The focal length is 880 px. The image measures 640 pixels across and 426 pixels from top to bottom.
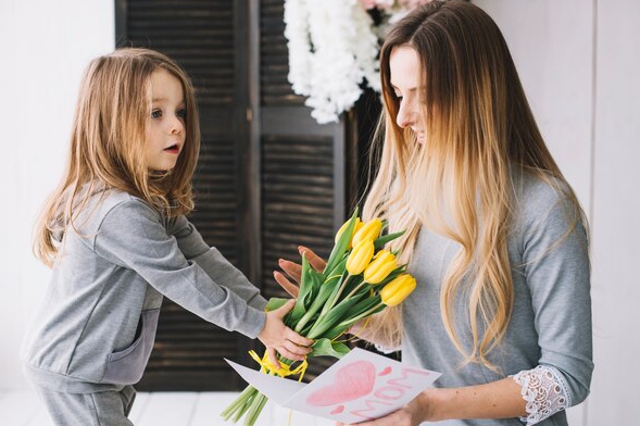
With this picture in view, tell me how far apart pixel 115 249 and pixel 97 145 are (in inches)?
10.0

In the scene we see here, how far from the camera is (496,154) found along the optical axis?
4.70ft

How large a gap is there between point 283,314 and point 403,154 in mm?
384

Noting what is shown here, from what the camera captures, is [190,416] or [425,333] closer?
[425,333]

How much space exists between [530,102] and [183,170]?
1.48 metres

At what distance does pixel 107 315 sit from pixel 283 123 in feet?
6.07

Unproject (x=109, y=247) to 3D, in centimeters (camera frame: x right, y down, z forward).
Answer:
(-44, 7, 183)

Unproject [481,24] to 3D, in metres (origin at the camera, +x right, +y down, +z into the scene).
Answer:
(0.26, -0.31, 1.44)

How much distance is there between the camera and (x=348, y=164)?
3.39 metres

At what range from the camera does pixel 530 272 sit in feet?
4.63

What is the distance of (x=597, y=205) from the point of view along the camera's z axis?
2.90 m

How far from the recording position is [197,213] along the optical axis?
3789 mm

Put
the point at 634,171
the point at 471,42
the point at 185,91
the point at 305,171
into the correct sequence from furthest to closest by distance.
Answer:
the point at 305,171 > the point at 634,171 > the point at 185,91 > the point at 471,42

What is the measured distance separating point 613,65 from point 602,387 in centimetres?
106

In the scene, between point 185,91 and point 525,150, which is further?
point 185,91

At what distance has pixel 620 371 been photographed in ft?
9.46

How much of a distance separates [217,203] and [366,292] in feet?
7.77

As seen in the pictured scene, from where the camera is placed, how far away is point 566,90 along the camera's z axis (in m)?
2.96

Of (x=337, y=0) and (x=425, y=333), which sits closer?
(x=425, y=333)

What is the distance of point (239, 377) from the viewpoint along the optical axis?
3.89 m

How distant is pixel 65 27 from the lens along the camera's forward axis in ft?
13.0

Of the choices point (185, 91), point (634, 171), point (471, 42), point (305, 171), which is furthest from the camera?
point (305, 171)

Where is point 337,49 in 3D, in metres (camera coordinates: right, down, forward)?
(0.06, -0.58, 3.16)
